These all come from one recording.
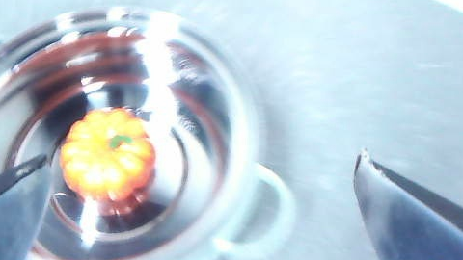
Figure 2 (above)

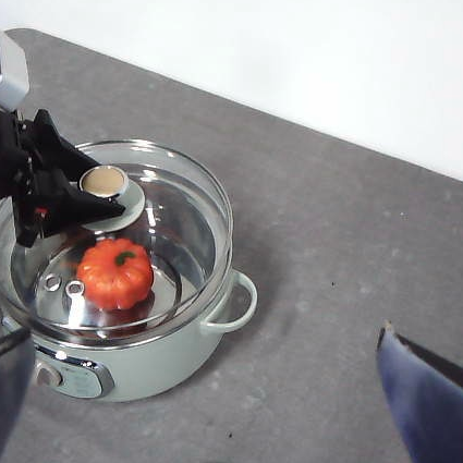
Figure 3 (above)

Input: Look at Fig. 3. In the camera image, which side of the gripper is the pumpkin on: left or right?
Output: left
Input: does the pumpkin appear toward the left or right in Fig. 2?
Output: left
